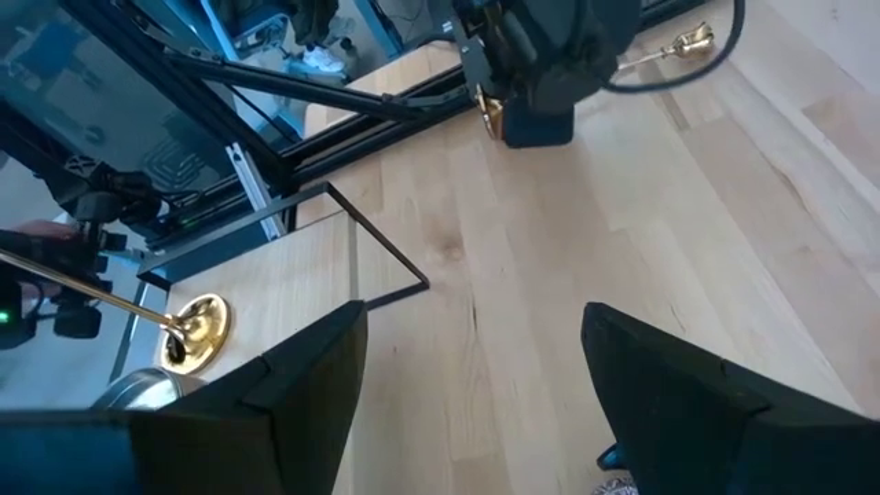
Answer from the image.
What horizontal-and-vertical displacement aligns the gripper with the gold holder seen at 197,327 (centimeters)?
Left: 20.7 centimeters, down: 13.4 centimeters.
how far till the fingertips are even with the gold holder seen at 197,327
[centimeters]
21.7 centimeters.
